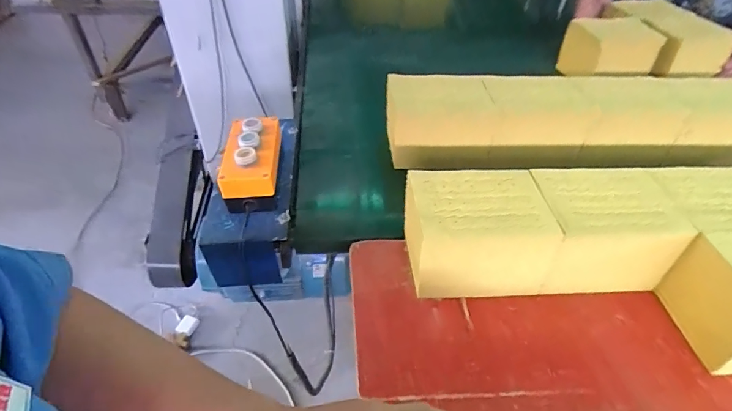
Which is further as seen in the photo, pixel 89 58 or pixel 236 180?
pixel 89 58

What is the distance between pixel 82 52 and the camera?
6.213ft

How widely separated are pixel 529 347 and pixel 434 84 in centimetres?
43.7

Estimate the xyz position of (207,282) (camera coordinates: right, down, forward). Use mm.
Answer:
(-452, 220, 1189)

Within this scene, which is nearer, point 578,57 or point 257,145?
point 257,145

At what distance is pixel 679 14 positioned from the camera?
39.67 inches

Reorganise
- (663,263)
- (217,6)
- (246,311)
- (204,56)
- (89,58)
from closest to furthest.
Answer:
(663,263) < (217,6) < (204,56) < (246,311) < (89,58)

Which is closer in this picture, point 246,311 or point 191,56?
point 191,56

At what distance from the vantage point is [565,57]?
0.941 m

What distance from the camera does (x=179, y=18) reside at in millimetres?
920

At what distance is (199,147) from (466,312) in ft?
3.495

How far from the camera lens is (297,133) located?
2.425 feet

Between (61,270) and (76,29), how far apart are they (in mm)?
2100

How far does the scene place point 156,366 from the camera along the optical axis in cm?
31.1

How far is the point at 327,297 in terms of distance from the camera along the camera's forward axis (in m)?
1.244

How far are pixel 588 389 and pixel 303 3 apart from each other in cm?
158.7

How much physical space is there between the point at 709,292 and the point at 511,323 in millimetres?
216

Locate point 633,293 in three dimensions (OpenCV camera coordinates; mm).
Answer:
(354, 116, 552)

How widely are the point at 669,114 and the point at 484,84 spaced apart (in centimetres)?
33.3

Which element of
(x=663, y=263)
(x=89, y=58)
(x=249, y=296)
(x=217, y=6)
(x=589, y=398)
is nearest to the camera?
(x=589, y=398)

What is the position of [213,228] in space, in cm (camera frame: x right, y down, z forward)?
(-21.3, 3.2, 58.2)

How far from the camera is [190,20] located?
91.3 centimetres

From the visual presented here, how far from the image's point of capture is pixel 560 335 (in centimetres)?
50.9
